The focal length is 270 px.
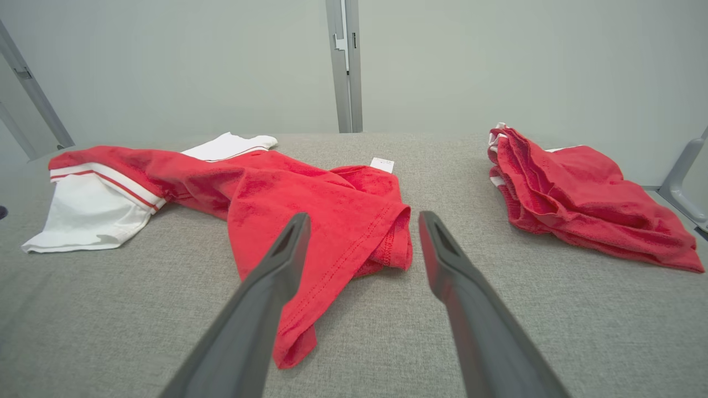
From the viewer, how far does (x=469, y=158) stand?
1.240ft

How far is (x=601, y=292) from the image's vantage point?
203 mm

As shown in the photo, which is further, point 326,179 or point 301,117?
point 301,117

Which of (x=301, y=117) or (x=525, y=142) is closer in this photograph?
(x=525, y=142)

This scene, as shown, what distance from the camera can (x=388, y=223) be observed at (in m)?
0.22

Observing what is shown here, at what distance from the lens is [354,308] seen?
0.20 m

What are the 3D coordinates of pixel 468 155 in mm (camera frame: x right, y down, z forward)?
(166, -61, 388)

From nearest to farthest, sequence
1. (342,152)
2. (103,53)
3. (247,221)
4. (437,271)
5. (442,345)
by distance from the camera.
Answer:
(437,271) → (442,345) → (247,221) → (342,152) → (103,53)

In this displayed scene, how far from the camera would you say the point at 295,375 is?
0.17 metres

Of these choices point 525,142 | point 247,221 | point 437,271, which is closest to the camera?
point 437,271

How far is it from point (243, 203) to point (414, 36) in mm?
651

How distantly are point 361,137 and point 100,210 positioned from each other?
1.185 ft

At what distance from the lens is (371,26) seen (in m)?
0.67

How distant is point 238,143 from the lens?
43.8 centimetres

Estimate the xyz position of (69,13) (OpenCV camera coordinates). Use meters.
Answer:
(-0.795, -0.521, 0.701)

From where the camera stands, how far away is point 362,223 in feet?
0.75

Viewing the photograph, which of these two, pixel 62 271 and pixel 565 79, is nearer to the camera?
pixel 62 271

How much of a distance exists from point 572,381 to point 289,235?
0.20 m

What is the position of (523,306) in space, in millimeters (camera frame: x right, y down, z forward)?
(127, 80, 198)

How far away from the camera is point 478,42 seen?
25.98 inches

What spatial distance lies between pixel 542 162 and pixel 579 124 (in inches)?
26.96

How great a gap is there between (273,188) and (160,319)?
0.14m

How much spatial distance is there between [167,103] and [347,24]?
0.60 meters
